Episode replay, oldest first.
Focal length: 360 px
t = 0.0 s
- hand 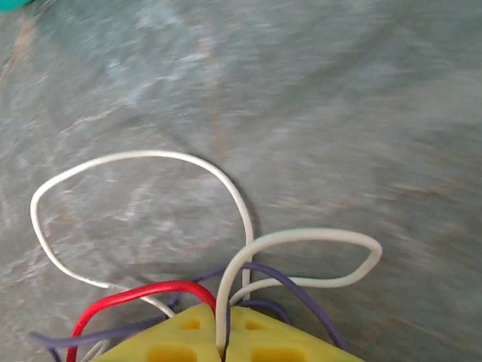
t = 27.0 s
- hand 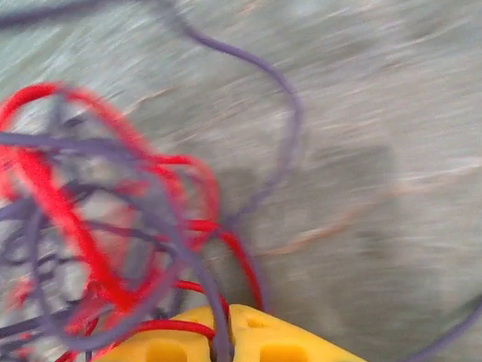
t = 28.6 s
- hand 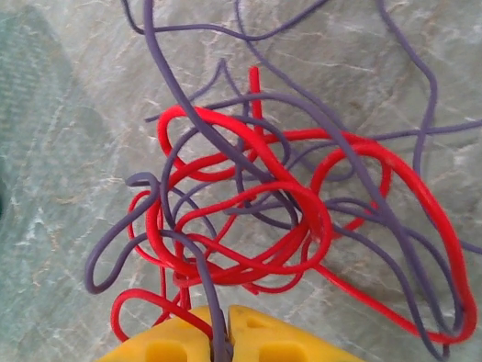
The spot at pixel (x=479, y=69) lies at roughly 120 mm from the camera.
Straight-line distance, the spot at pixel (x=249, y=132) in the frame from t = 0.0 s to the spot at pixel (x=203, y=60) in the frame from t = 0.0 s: 25 mm.
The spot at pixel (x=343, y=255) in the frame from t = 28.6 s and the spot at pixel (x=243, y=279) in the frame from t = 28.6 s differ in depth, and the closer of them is the spot at pixel (x=243, y=279) in the frame from t = 28.6 s.
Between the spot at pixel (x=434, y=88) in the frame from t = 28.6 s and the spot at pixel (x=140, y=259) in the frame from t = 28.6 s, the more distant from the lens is the spot at pixel (x=140, y=259) in the frame from t = 28.6 s.
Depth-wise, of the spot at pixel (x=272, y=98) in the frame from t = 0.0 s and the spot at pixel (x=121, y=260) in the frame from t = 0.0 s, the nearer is the spot at pixel (x=272, y=98) in the frame from t = 0.0 s.
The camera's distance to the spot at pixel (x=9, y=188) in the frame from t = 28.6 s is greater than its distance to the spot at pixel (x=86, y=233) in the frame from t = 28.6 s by 41 mm.
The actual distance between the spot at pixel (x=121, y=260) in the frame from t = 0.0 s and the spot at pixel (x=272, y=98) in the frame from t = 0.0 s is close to 70 mm.
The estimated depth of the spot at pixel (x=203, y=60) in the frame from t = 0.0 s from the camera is 100 mm.
